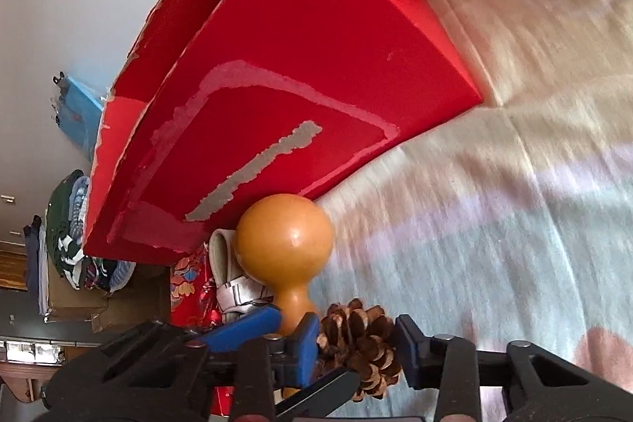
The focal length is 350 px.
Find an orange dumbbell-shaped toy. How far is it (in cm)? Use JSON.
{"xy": [283, 237], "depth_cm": 18.5}
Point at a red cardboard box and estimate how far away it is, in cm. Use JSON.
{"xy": [288, 56], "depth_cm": 11.7}
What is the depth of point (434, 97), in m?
0.16
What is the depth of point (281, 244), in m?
0.18
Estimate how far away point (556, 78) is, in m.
0.14
